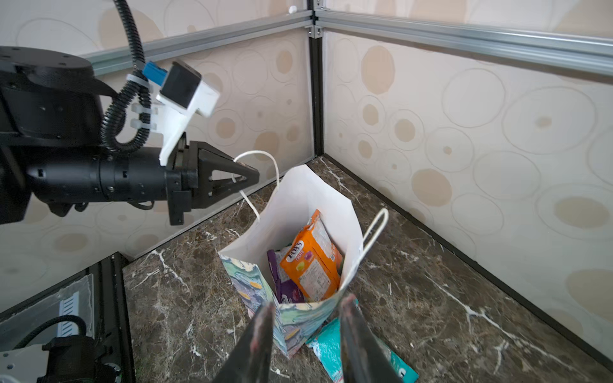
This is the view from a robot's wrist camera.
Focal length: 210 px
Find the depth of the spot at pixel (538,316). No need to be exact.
45 centimeters
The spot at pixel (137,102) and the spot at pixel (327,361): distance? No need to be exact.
46 centimeters
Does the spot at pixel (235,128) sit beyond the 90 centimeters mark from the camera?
no
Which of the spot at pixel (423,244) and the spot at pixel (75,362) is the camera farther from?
the spot at pixel (423,244)
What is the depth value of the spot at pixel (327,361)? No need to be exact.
39 centimeters
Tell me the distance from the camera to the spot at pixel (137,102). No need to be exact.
20 centimeters
